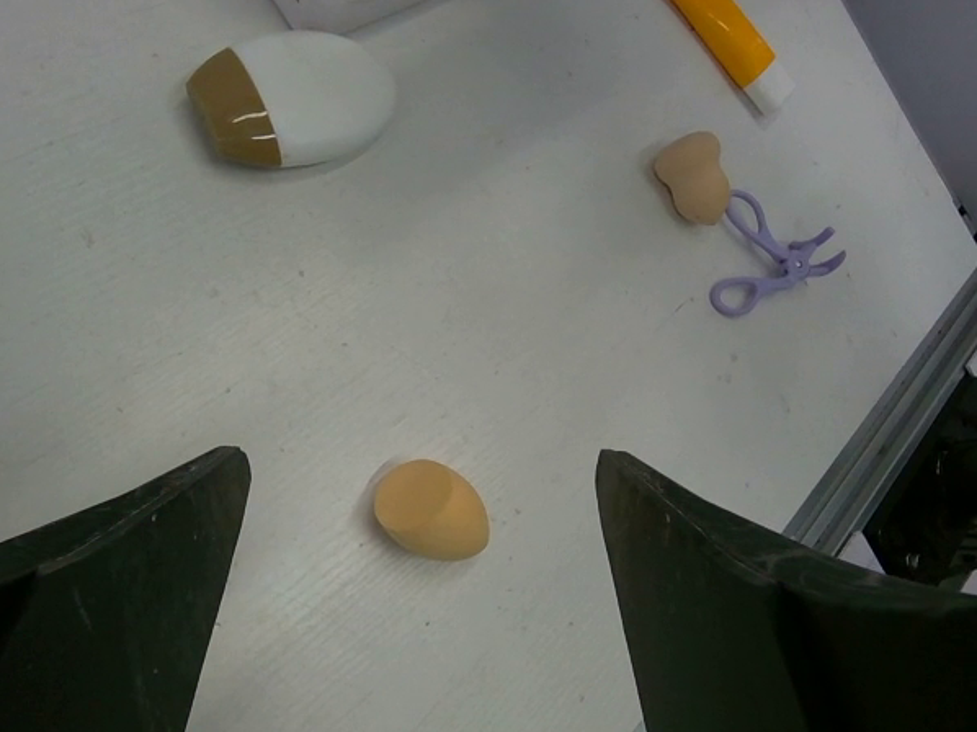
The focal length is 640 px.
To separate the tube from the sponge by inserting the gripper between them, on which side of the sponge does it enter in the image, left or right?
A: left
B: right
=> B
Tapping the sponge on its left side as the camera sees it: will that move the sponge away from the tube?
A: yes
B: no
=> B
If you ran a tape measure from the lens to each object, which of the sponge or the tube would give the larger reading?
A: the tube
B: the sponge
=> A
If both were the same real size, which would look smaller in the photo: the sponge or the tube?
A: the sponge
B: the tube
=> B
